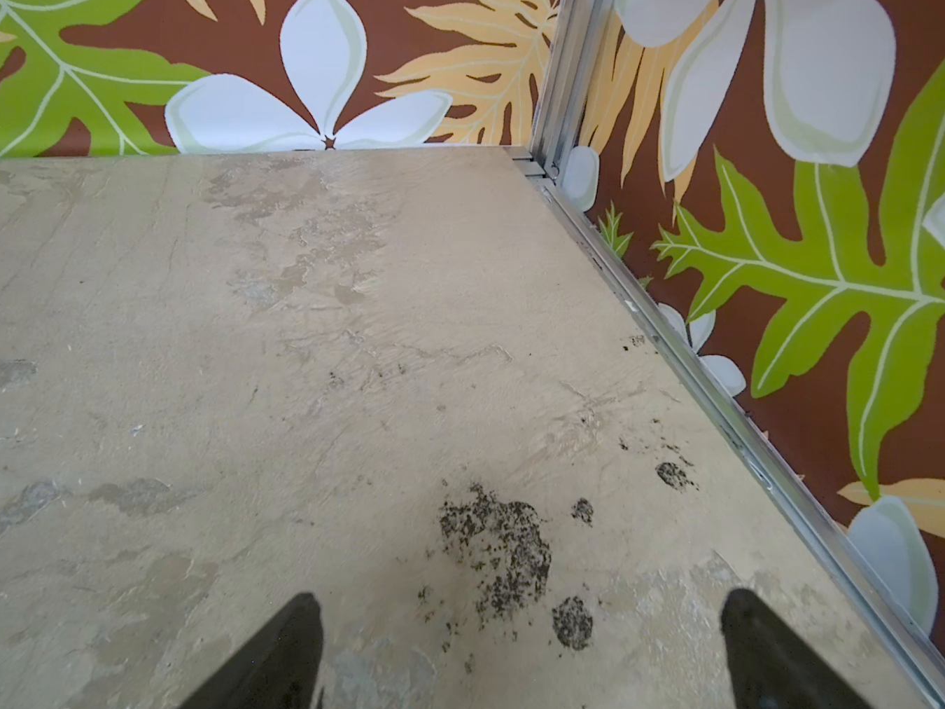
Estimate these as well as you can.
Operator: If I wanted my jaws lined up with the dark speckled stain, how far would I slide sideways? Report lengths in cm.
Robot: left: 1.1
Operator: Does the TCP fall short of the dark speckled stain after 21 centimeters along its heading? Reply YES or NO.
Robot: NO
